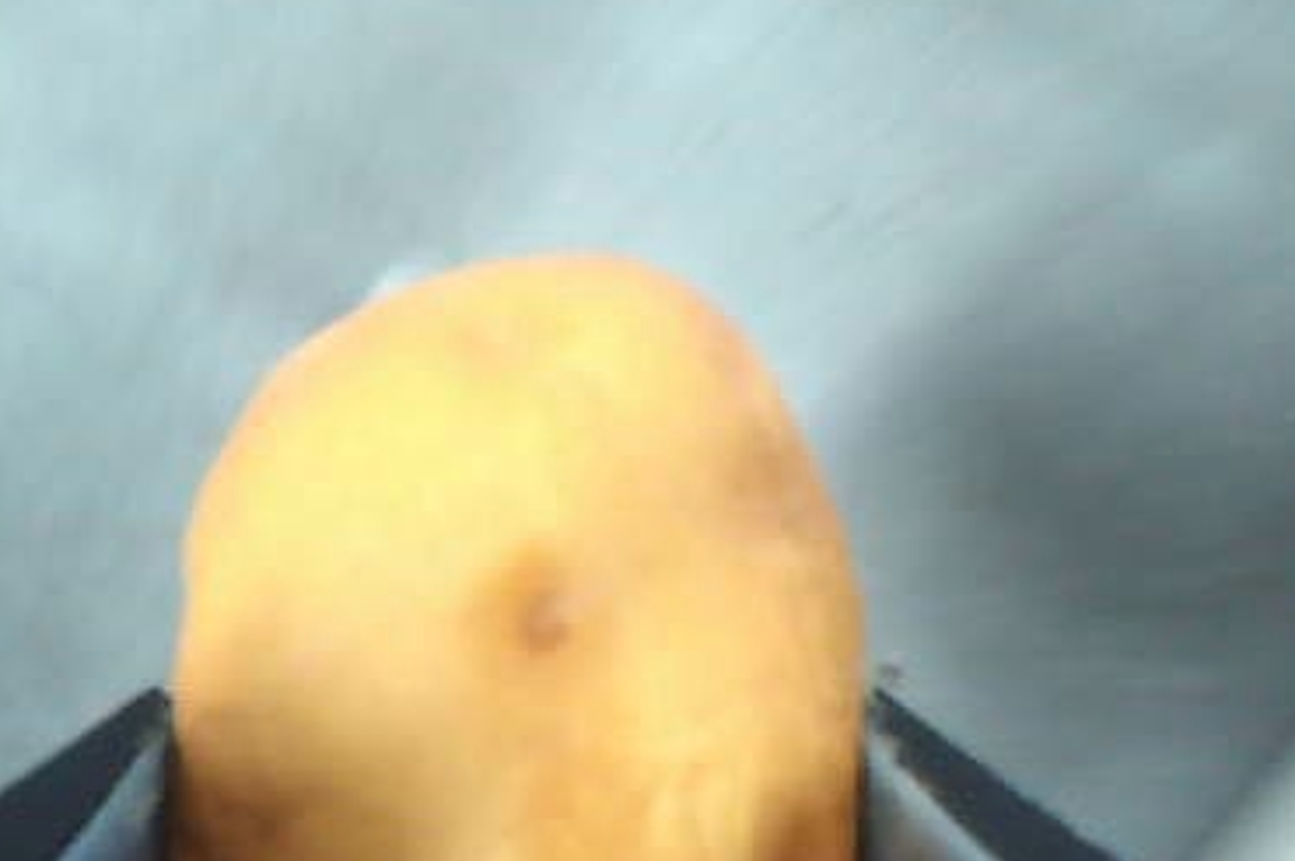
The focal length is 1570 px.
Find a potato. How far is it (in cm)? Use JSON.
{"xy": [519, 670], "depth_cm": 10.2}
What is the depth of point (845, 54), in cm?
33.4
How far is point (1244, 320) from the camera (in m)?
0.318
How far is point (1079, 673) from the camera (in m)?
0.302
